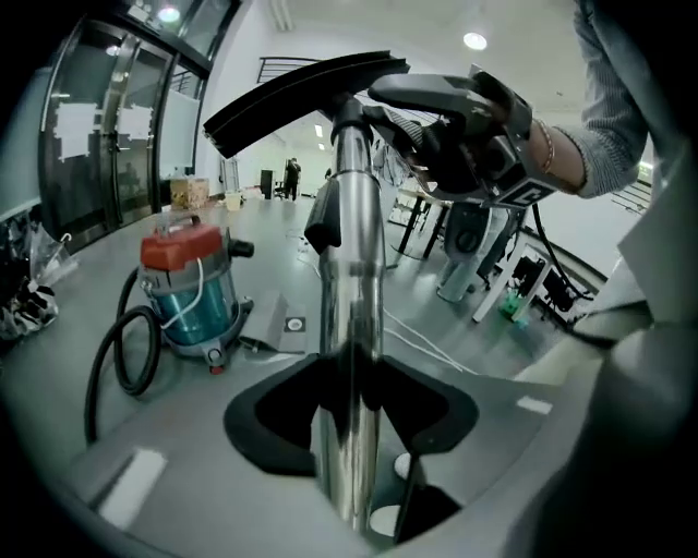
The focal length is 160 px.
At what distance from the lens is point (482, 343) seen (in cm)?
84.8

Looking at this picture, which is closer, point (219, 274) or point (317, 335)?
point (219, 274)

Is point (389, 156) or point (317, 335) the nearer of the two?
point (317, 335)

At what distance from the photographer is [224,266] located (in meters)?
0.432

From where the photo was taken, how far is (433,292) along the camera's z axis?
1326 mm

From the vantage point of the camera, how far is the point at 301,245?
5.079 feet

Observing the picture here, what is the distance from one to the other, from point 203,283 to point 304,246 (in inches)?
47.82

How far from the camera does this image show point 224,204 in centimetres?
250.4

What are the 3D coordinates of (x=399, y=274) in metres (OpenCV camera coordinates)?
(0.476, -0.030, 1.511)

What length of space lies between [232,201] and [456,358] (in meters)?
3.331

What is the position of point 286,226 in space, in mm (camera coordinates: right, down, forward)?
(-815, -666, 2013)

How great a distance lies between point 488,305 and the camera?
1007 millimetres

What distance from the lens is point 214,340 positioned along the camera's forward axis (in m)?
0.440

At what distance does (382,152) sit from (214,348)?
2095 millimetres

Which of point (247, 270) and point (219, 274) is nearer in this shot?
point (219, 274)

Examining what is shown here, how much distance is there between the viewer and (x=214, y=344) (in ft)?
1.414

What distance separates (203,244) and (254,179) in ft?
18.850
